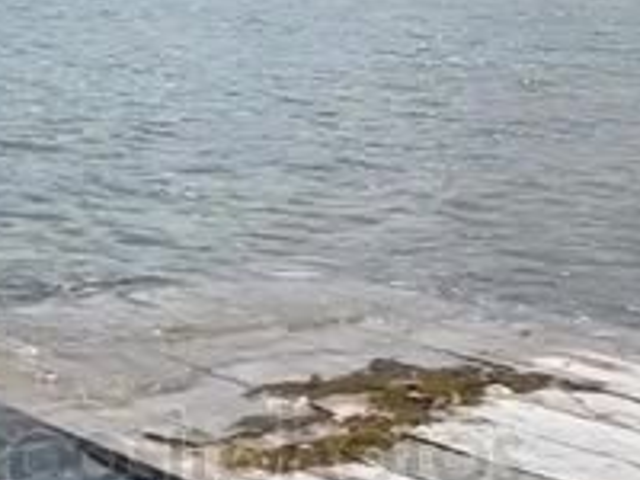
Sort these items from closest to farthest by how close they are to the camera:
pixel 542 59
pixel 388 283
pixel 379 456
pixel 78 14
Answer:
pixel 379 456 < pixel 388 283 < pixel 542 59 < pixel 78 14

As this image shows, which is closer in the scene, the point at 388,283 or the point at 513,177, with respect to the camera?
the point at 388,283

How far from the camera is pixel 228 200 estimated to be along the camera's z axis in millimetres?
21217

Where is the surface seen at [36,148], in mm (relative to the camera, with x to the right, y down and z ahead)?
(-3534, -1139, 24729)

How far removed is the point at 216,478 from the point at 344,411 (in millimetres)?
1210

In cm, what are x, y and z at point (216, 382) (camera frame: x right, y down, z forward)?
(-65, 89, 1237)

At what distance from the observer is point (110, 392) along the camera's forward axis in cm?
1230

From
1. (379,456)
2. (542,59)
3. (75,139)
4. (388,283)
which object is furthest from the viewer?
(542,59)

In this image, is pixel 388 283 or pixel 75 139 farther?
pixel 75 139

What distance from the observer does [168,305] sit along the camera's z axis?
14808 mm

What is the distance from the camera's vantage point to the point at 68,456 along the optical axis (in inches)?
447

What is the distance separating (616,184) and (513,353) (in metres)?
10.1

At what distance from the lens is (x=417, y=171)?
23.6 meters

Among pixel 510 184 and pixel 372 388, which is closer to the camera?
pixel 372 388

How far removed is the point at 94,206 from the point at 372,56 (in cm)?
1895

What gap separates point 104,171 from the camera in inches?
911

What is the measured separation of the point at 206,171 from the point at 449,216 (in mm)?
3888

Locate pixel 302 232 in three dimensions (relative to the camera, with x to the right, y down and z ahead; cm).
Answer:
(-17, -8, 1951)

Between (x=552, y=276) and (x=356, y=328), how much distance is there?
3.92 metres

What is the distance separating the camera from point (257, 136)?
2665 cm

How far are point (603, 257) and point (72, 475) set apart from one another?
8348 millimetres

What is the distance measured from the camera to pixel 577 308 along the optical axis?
1607cm

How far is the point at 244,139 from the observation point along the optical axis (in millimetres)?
26262
